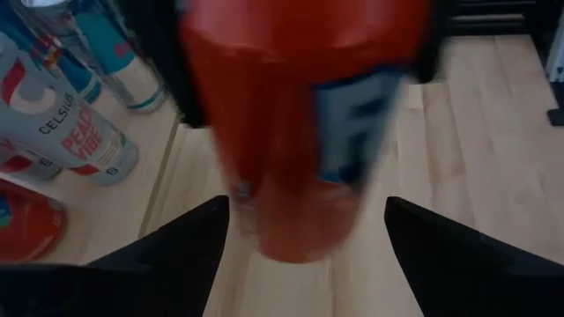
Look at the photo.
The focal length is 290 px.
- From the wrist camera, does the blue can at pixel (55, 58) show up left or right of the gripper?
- Compared with the jaws, the blue can at pixel (55, 58) is off to the left.
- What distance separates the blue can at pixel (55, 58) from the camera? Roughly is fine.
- The distance from the camera to the blue can at pixel (55, 58) is 29 cm.
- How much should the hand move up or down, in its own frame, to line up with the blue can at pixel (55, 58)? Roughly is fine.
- On the wrist cam picture, the blue can at pixel (55, 58) is away from where the fingers aim, vertically, by 6 cm up.
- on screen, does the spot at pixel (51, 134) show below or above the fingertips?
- The spot at pixel (51, 134) appears above the fingertips in the image.
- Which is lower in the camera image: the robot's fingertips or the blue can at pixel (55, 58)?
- The robot's fingertips are lower in the camera image.
